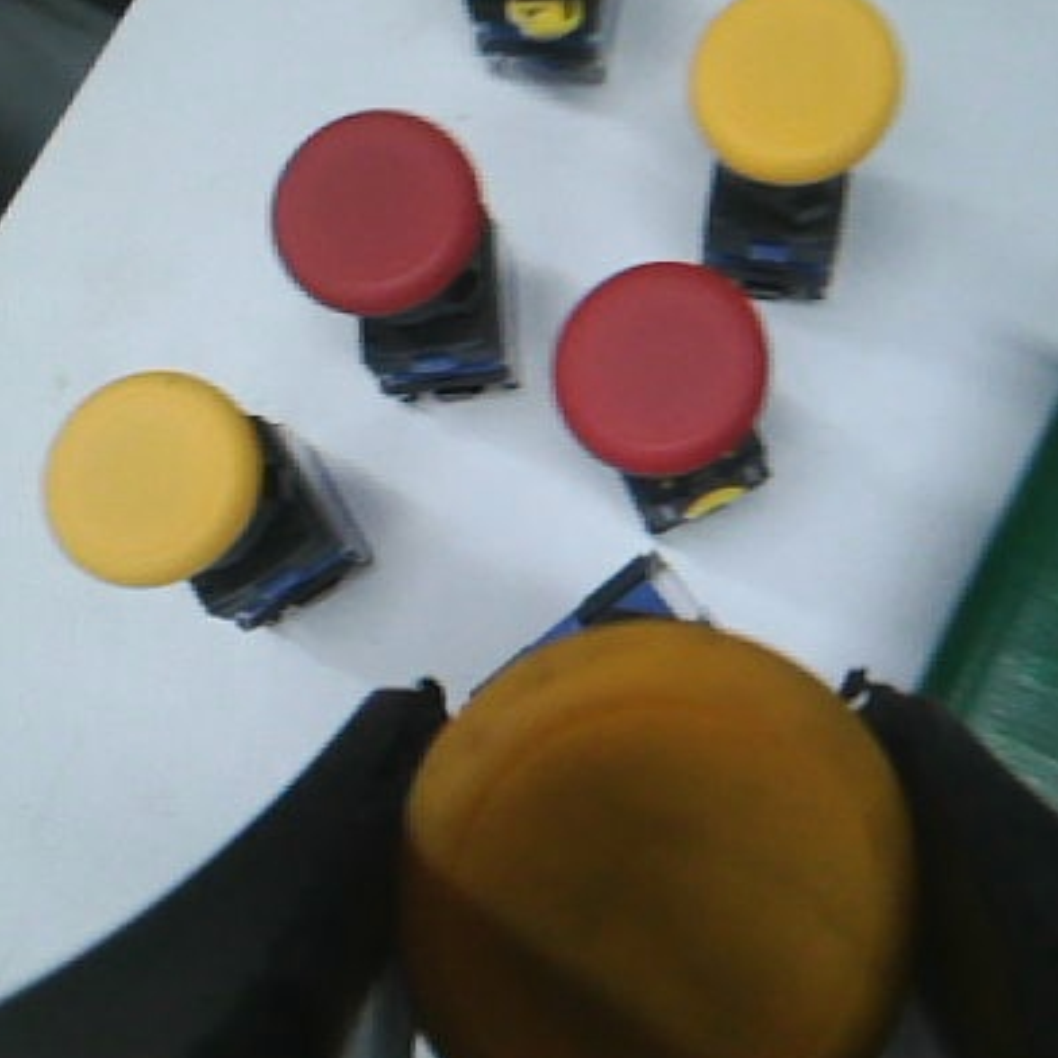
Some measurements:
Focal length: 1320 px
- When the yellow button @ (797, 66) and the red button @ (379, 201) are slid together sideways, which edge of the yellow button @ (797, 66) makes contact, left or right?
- left
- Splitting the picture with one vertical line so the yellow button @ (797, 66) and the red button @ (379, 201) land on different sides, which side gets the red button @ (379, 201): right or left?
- left
